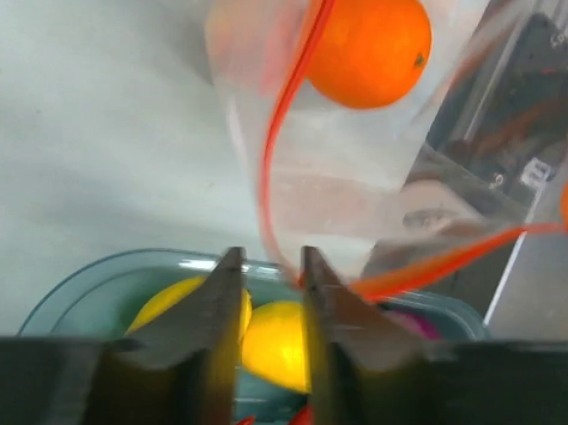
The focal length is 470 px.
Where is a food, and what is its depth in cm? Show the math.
Pixel: (373, 49)
Edges: (326, 24), (424, 65)
Size in the image = √((424 - 326)² + (65 - 24)²) = 106 px
Physical size ≈ 6.5 cm
Distance = focal length · physical size / size in the image = 470 · 6.5 / 106 = 28.8 cm
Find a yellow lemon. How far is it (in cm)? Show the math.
Pixel: (275, 353)
Edges: (269, 303), (276, 383)
Size in the image = √((276 - 269)² + (383 - 303)²) = 80 px
Physical size ≈ 5.5 cm
Distance = focal length · physical size / size in the image = 470 · 5.5 / 80 = 32.3 cm
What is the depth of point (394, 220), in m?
0.416
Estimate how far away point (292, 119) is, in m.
0.365
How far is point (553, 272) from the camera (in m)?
0.516
